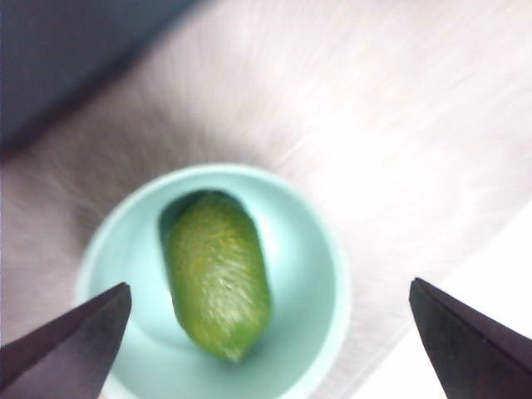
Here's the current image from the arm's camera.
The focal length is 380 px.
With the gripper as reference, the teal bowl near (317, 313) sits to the right.
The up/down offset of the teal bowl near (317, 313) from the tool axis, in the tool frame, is 5.2 cm down.
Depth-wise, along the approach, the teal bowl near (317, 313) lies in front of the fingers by 5.7 cm.
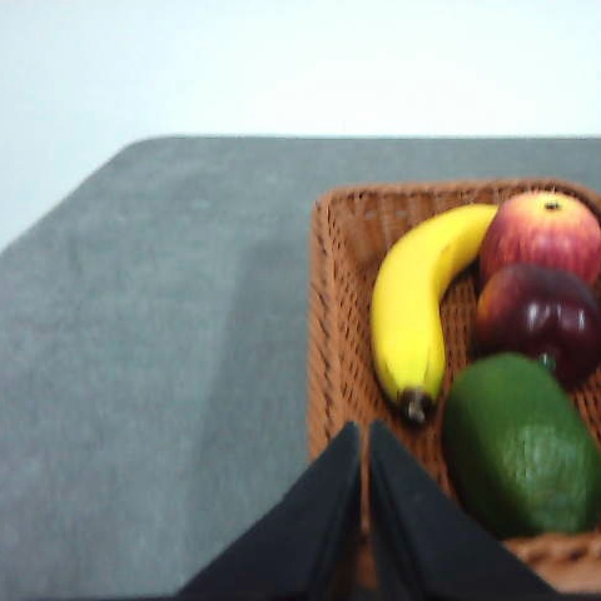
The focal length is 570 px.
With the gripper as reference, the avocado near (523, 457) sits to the right.
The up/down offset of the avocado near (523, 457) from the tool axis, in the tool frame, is 5.4 cm down.
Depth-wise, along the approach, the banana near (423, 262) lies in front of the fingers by 21.0 cm.
